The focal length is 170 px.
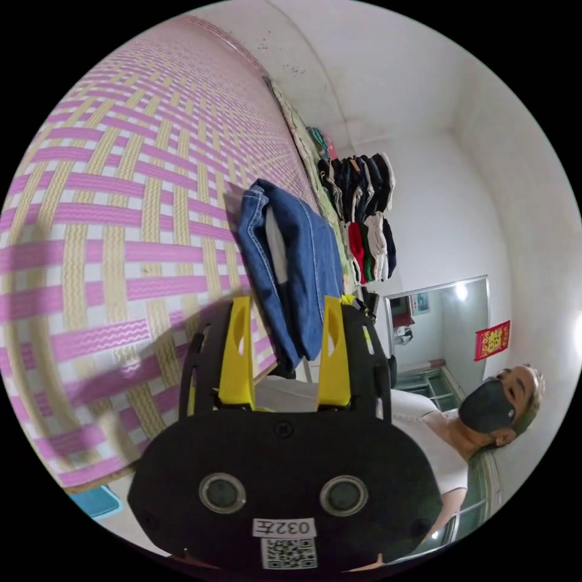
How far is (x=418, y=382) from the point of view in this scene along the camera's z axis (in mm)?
3512

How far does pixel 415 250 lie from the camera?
1831 millimetres

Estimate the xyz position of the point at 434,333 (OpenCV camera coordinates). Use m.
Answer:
(3.767, 0.954, 3.572)

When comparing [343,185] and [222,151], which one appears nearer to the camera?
[222,151]

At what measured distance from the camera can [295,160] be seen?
0.688m

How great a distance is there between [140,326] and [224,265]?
0.346ft

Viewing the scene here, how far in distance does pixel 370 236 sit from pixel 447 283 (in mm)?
1837

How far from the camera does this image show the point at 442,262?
1.704m

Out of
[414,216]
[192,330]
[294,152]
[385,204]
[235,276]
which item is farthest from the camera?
[414,216]

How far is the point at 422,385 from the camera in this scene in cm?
332.9

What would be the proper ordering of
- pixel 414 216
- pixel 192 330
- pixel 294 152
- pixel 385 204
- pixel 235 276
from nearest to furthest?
pixel 192 330 → pixel 235 276 → pixel 294 152 → pixel 385 204 → pixel 414 216

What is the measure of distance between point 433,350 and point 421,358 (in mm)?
417

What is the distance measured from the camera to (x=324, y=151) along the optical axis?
5.218ft

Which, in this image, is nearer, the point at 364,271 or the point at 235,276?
the point at 235,276

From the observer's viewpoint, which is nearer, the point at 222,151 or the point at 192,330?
the point at 192,330

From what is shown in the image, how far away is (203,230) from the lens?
154 millimetres

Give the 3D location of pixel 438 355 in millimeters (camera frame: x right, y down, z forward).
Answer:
(4053, 1628, 3582)

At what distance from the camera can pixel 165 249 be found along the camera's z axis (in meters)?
0.115

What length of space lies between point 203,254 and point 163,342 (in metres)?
0.090

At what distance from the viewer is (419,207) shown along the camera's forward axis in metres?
1.693

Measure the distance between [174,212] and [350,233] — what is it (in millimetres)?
944

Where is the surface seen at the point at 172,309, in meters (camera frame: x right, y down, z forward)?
(-0.095, 0.010, 0.114)

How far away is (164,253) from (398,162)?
2.851 m
